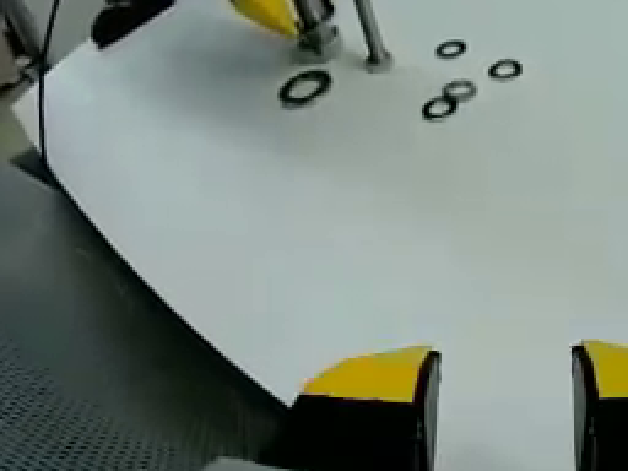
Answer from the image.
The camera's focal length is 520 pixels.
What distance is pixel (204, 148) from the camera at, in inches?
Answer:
~12.7 in
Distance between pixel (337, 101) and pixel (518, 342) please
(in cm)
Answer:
~18.5 cm
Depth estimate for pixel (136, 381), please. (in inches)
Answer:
~8.9 in
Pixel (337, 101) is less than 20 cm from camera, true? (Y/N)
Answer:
N
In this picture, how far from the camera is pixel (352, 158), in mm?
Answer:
~264 mm
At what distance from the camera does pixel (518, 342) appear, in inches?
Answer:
~6.7 in
